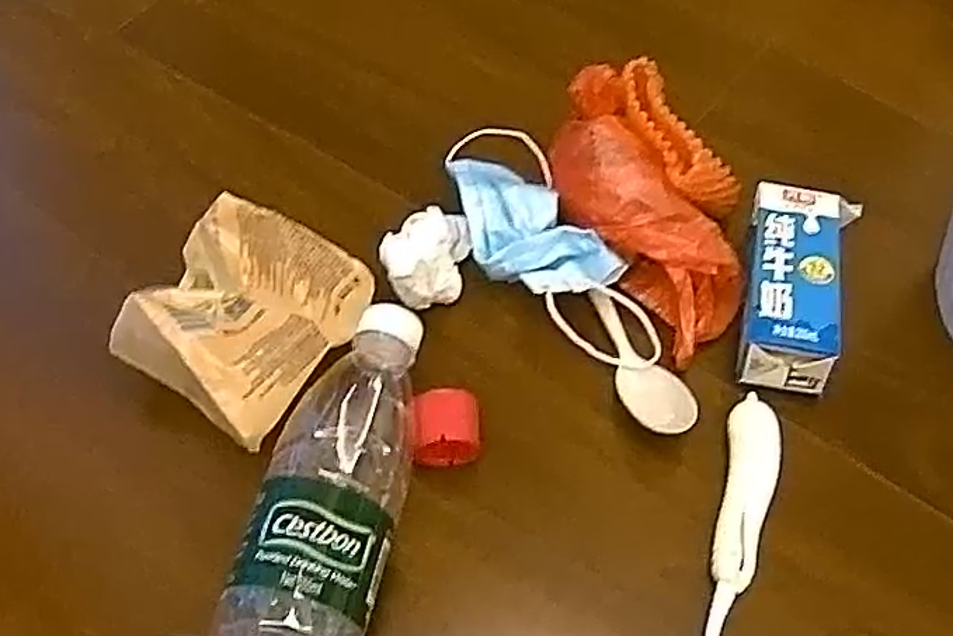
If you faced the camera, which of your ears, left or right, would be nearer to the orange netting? left
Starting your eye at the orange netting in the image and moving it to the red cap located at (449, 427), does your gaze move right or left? left
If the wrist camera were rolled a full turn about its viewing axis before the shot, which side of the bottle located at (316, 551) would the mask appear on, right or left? right
